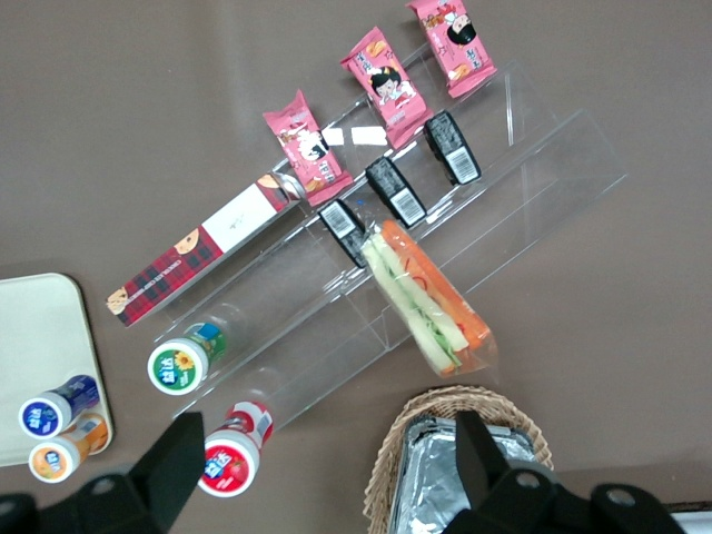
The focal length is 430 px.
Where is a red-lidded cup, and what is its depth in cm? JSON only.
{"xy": [227, 463], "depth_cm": 36.6}
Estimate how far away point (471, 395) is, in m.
0.546
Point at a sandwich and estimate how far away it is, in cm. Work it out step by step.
Pixel: (428, 302)
Edge pixels: (380, 225), (475, 370)
Span in pixels = sqrt((475 - 380)**2 + (370 - 225)**2) = 173 px
Actual span ~ 15.6 cm
Depth = focal length * actual span / span in pixels = 430 * 15.6 / 173 = 38.8 cm
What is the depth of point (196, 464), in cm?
13.4
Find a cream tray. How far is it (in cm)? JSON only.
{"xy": [35, 346], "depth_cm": 59.9}
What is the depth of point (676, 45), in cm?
52.9
